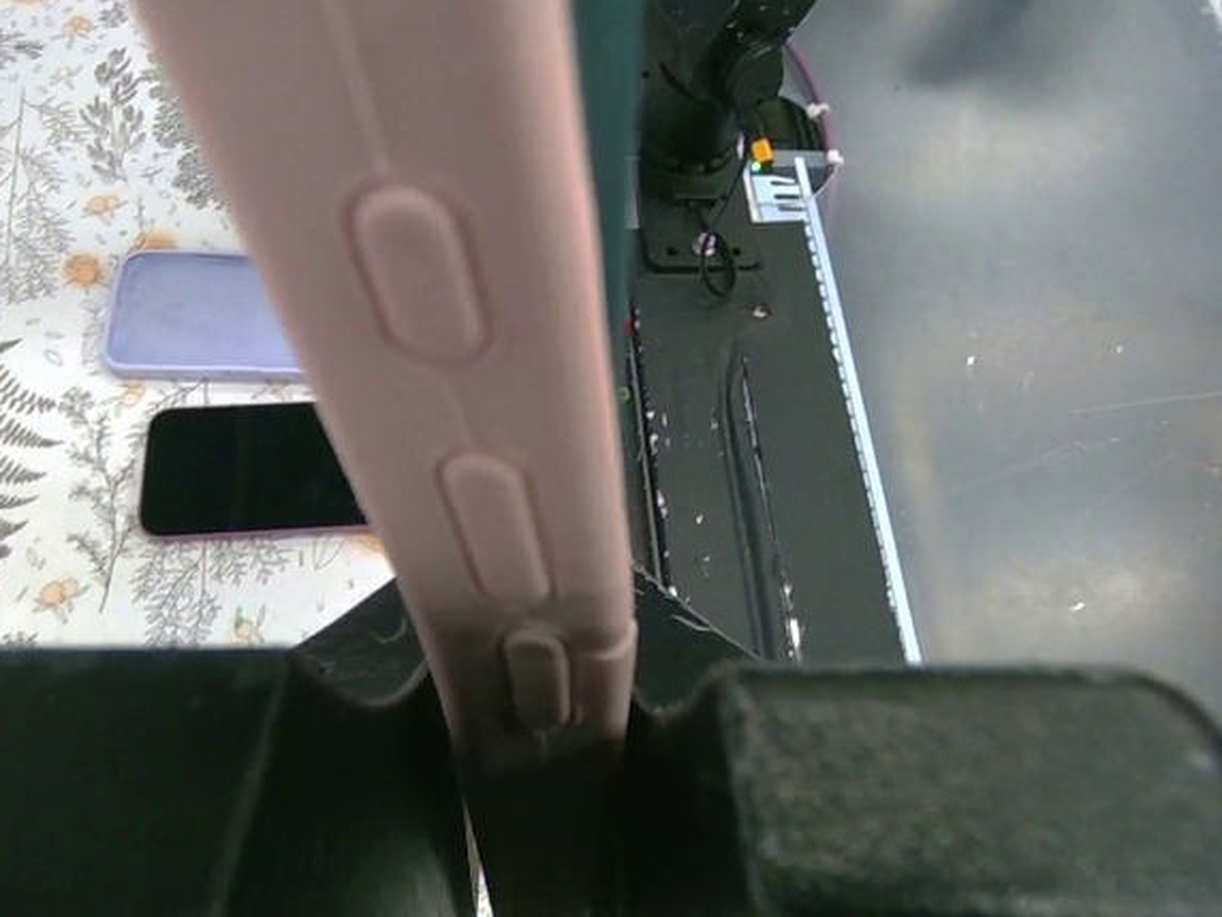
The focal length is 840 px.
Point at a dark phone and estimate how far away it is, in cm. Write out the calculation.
Location: (251, 467)
Endpoints: (246, 407), (252, 533)
Apparent size = √((252 − 246)² + (533 − 407)²) = 126 px
Actual size ≈ 6.8 cm
Distance = focal length × actual size / apparent size = 840 × 6.8 / 126 = 45.3 cm
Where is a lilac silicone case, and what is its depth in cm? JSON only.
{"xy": [189, 317], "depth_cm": 45.9}
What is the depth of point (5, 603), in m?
0.395
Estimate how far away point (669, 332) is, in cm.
49.1
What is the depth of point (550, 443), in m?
0.050
